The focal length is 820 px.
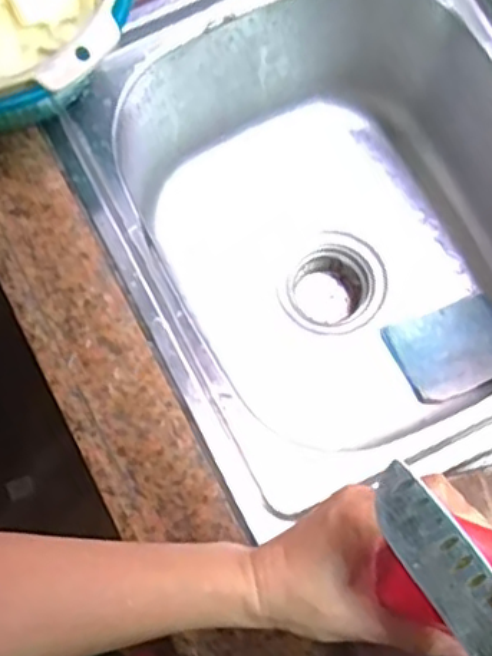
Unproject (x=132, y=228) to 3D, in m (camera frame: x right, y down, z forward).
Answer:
(-0.091, -0.077, 0.667)

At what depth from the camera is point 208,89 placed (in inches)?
31.19

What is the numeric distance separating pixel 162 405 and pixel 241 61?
13.80 inches

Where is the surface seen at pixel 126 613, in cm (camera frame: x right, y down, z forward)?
(-6.1, 14.7, 40.5)

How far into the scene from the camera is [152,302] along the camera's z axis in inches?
24.68

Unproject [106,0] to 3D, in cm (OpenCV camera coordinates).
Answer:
(-9.7, -22.4, 60.2)

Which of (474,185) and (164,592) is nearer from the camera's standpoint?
(164,592)

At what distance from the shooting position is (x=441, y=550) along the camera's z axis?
372 millimetres

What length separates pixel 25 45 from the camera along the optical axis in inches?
24.02

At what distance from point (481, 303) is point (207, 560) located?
49.1cm

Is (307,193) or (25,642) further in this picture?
(307,193)

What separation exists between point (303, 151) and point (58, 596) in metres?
0.588

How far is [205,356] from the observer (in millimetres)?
631

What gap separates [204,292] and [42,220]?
0.800 ft

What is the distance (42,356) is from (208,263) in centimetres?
28.9

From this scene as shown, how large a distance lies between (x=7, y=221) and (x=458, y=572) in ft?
1.432

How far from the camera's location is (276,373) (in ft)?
2.736

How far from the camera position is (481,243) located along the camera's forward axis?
0.880 meters

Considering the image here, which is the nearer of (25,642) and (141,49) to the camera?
(25,642)

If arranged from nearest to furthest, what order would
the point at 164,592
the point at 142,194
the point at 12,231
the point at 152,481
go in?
the point at 164,592, the point at 152,481, the point at 12,231, the point at 142,194

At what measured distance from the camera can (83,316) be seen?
620 mm

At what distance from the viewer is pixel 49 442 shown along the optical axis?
1.329 metres

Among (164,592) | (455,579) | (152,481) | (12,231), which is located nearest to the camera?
(455,579)
